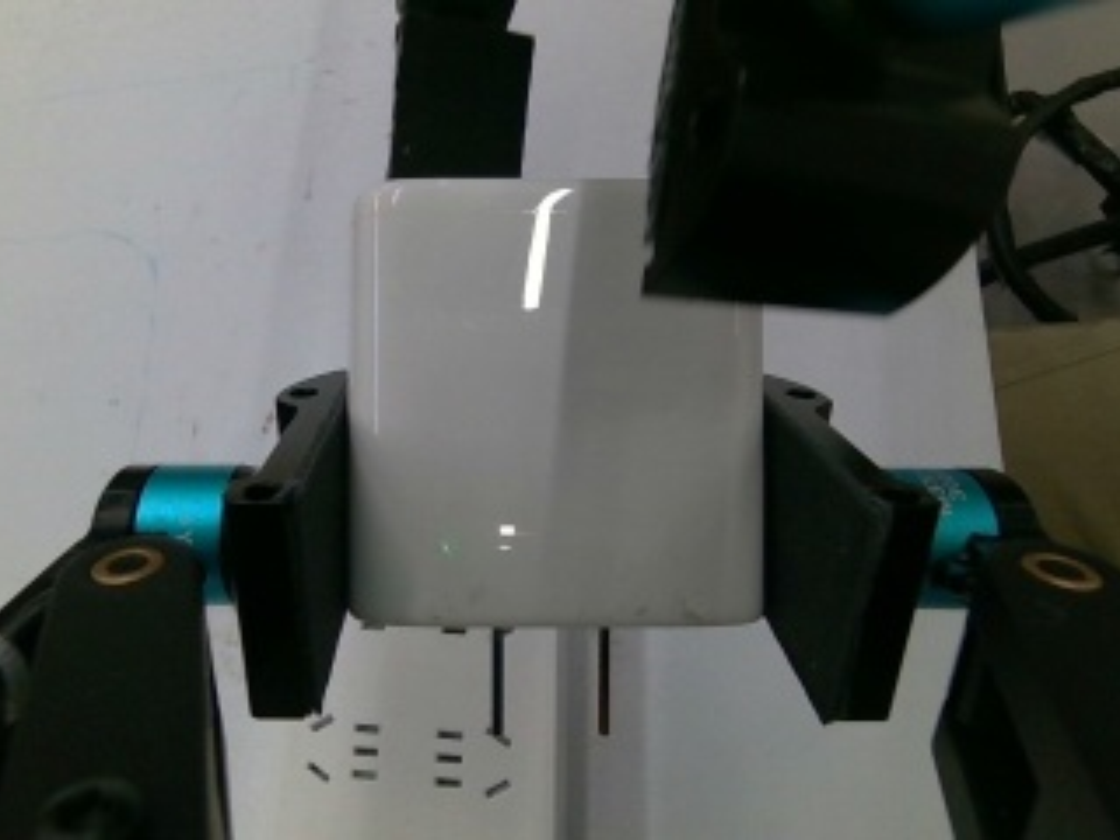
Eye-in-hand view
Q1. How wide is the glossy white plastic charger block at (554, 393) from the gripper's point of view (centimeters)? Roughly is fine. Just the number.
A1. 4

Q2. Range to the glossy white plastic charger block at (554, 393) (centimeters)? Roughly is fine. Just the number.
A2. 7

